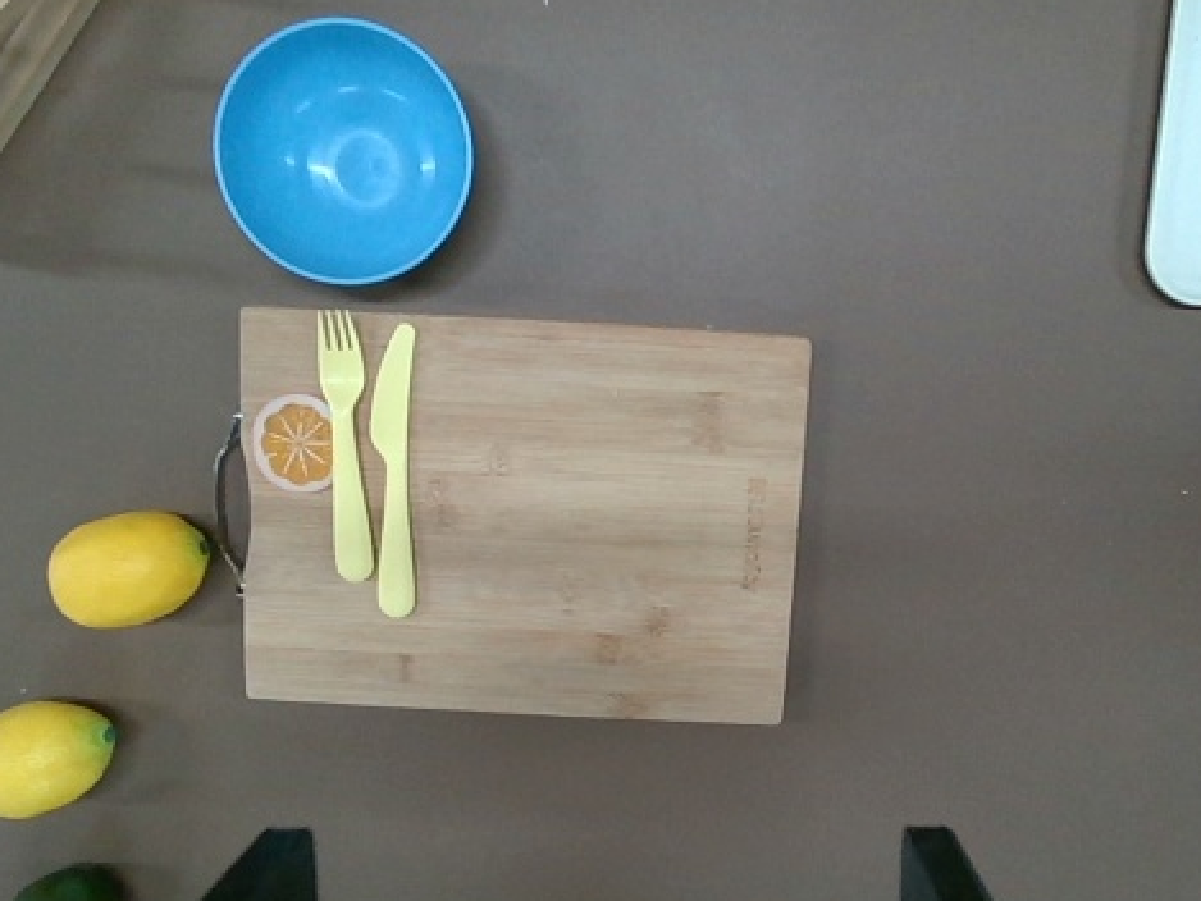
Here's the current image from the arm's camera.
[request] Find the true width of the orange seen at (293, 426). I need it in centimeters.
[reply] 4.5
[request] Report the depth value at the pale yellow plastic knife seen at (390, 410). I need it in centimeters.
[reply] 57.6
